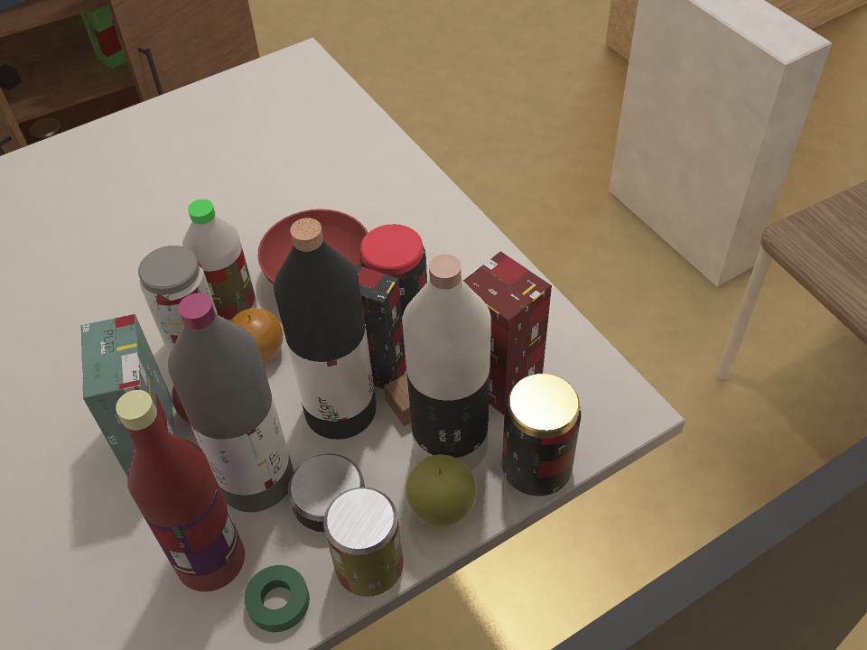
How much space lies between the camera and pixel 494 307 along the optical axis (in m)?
1.004

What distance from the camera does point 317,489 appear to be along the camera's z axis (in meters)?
1.039

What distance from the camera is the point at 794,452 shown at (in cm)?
204.8

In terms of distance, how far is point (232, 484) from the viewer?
39.97 inches

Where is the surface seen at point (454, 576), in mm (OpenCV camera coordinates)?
(43, 507, 1892)

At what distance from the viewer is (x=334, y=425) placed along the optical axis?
109.7 centimetres

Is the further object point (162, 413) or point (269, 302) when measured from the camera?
point (269, 302)

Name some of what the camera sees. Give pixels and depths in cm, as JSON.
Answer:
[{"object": "box", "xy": [119, 373], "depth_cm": 98.7}, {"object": "bottle", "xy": [325, 334], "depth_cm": 96.5}]

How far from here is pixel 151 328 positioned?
1238 mm

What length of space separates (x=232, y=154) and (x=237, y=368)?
0.656 metres

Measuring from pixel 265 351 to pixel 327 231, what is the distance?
23.1 cm

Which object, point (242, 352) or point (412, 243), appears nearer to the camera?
point (242, 352)

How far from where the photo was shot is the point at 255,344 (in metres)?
0.914

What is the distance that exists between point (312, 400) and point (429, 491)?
0.175 meters

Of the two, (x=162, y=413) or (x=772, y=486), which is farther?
(x=772, y=486)

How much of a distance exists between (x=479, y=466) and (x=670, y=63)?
1371 millimetres

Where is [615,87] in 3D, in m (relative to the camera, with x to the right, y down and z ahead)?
(0.557, -0.728, 2.871)

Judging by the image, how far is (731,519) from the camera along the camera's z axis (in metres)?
1.952
